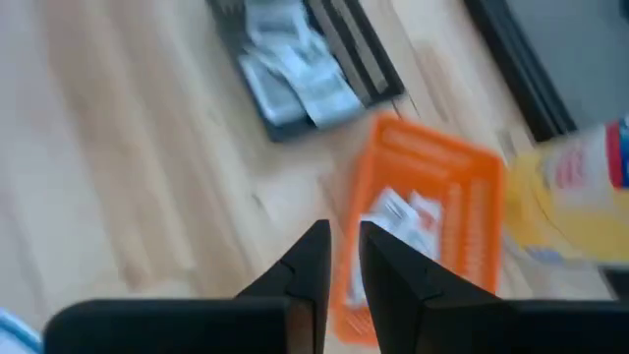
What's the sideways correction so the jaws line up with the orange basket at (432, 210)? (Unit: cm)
9.2 cm right.
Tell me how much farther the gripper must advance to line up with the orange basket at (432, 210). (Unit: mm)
152 mm.
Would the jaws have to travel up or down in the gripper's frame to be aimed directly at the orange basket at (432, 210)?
Down.
